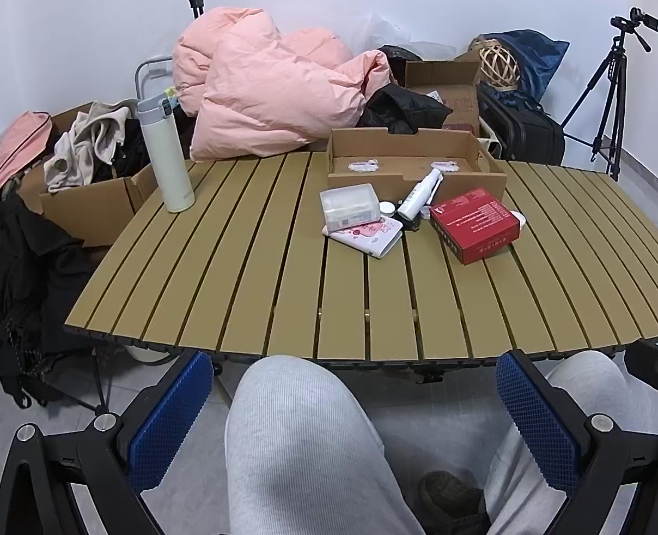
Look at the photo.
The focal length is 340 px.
Input: Is it the pink-printed packet seen at x=366, y=235 or the pink duvet seen at x=268, y=82 that's closer to the camera?
Output: The pink-printed packet is nearer.
Input: Please compare the open cardboard tray seen at x=410, y=152 and the white flask seen at x=166, y=152 and say which is nearer to the camera.
Output: Looks like the white flask.
Input: Now determine: the white spray bottle seen at x=421, y=193 or the slatted table seen at x=301, y=300, which is farther from the camera?
Output: The white spray bottle is the farther one.
Input: So how far away from us is the red box seen at x=478, y=223 in this picture? I need it in cm. No need to be exact.
Output: The red box seen at x=478, y=223 sits about 44 centimetres away.
Input: Please report the distance between the lens and the spot at pixel x=81, y=295. I need it in cm. No need to be exact.
Output: That's 44 centimetres.
Input: What's the distance to the spot at pixel x=109, y=336 from the camera position? I need it in cm. No need to be exact.
Output: Maybe 39 centimetres.
